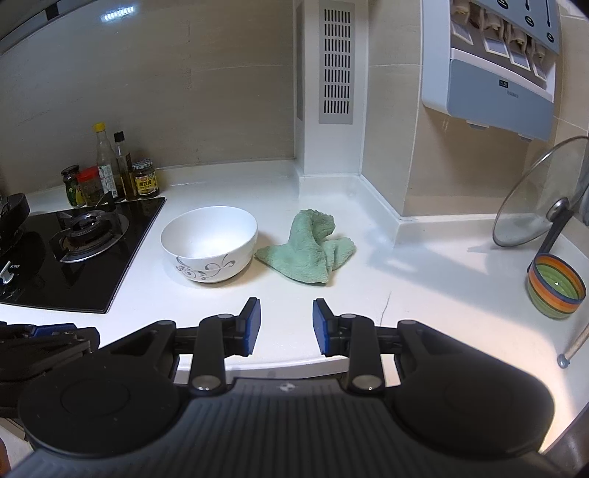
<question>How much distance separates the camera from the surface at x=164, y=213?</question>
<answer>0.611 metres</answer>
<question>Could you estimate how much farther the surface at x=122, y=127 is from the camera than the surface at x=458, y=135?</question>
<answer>0.260 metres</answer>
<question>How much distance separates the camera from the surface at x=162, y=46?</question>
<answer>0.544 metres</answer>
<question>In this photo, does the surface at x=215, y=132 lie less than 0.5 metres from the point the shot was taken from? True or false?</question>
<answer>false</answer>
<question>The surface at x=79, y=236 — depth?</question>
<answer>0.458 metres</answer>
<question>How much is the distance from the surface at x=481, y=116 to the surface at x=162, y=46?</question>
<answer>0.738 metres</answer>
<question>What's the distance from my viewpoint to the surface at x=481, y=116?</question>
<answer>0.296 metres</answer>
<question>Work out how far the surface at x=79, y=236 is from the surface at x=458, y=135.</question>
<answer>0.760 metres</answer>
